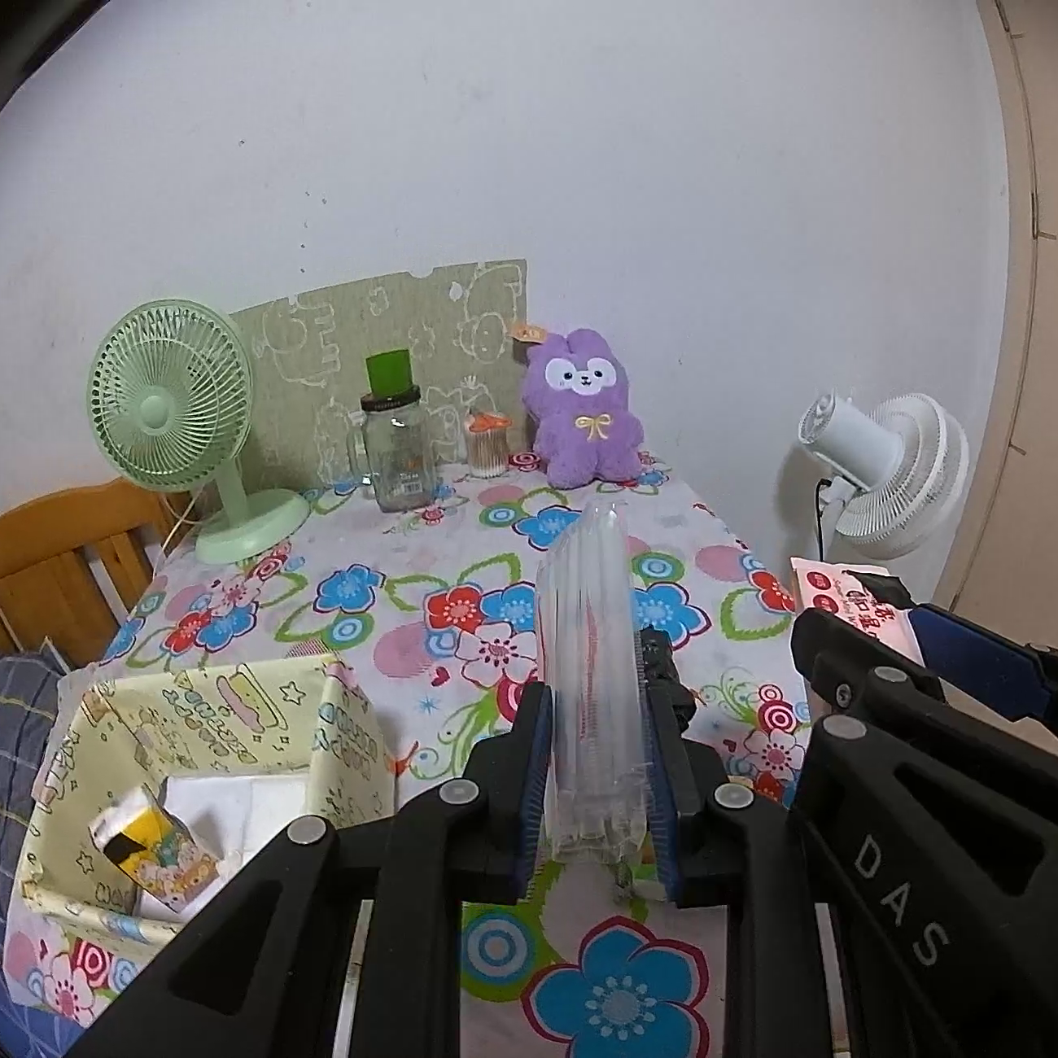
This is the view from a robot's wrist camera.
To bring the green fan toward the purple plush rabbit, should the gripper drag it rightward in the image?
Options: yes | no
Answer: yes
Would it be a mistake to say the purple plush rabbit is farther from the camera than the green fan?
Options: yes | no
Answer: no
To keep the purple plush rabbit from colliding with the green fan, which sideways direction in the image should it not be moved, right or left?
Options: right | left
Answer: left
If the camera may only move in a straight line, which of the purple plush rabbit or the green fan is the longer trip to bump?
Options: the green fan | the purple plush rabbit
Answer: the purple plush rabbit
